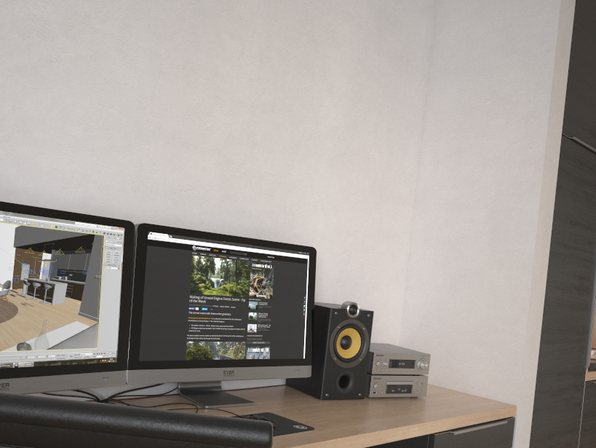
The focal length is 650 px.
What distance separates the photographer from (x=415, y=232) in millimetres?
3032

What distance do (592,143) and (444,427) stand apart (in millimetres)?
1635

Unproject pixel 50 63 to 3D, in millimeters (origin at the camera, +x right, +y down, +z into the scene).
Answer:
(-668, -434, 1754)

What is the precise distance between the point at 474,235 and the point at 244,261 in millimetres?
1189

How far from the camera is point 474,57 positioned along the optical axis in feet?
9.65

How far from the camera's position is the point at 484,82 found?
9.48ft

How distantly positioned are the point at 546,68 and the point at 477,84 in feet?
1.02

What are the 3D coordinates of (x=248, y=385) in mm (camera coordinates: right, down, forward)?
(-180, 587, 2328)

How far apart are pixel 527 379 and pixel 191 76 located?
5.89 feet

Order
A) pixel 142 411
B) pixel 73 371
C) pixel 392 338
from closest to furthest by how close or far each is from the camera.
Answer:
1. pixel 142 411
2. pixel 73 371
3. pixel 392 338

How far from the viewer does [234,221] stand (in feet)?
7.39

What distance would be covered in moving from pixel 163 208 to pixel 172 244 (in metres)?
0.16

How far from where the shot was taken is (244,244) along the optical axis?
83.2 inches

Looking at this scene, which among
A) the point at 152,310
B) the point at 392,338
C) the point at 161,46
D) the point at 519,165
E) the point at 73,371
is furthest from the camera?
the point at 392,338

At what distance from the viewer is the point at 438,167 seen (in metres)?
2.99

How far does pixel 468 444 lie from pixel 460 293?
2.37 feet

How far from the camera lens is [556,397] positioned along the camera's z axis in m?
2.89

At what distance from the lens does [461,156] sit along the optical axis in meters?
2.92

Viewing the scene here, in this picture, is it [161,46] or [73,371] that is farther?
[161,46]

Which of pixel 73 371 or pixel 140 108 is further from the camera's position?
pixel 140 108

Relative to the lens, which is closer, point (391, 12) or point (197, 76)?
point (197, 76)

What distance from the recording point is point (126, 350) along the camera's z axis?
5.91ft

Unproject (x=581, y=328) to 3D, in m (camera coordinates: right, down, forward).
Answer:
(1.35, 0.50, 3.07)
